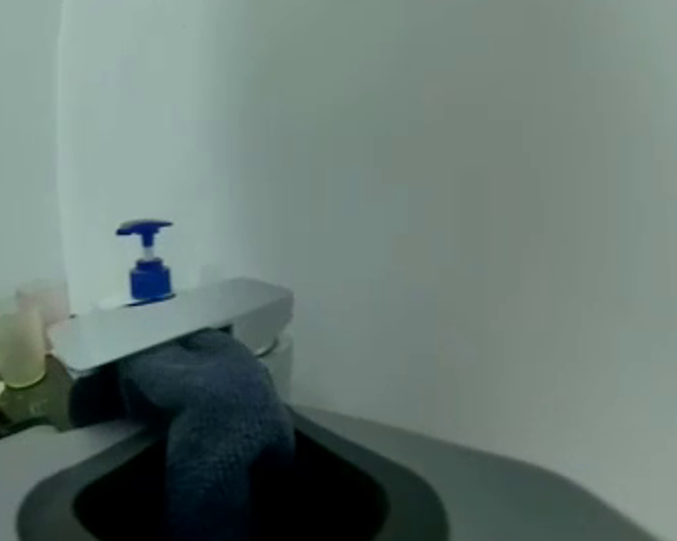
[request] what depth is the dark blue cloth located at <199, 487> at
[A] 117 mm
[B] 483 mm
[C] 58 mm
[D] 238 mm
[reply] [C]
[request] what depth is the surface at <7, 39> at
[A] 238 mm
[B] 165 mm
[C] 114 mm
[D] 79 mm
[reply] [A]
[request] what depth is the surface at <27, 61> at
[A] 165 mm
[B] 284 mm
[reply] [B]
